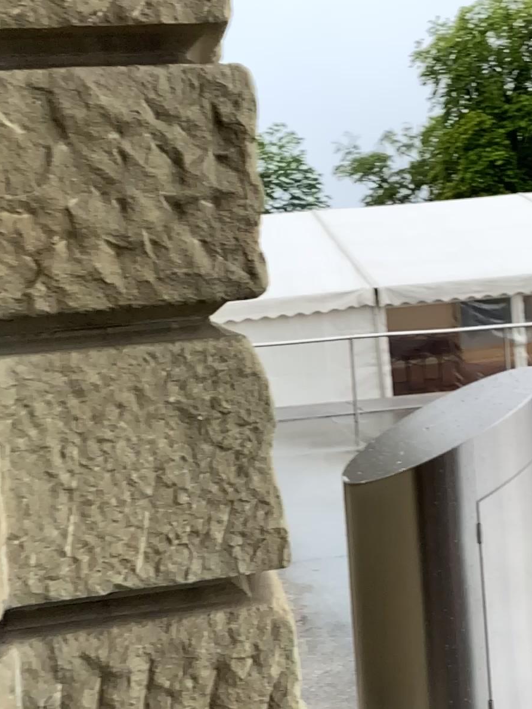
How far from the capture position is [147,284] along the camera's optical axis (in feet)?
5.71

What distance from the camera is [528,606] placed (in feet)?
6.96

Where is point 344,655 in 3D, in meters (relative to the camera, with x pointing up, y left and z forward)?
(-1.29, -0.34, 4.13)

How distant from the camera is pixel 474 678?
6.82ft

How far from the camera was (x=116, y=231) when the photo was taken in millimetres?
1742

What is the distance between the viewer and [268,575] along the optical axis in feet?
6.02

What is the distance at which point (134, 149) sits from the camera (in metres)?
1.73

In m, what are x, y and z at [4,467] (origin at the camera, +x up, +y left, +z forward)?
(-0.20, 0.46, 1.73)

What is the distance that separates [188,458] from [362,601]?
0.68 meters

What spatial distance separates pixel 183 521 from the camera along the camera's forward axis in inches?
70.3

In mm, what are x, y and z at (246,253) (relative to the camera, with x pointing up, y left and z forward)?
(188, 36, 1776)

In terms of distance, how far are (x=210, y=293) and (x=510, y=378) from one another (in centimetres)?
81

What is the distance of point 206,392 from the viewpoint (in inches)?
70.3

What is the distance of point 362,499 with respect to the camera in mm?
2198

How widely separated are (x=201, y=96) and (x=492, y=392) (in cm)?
98
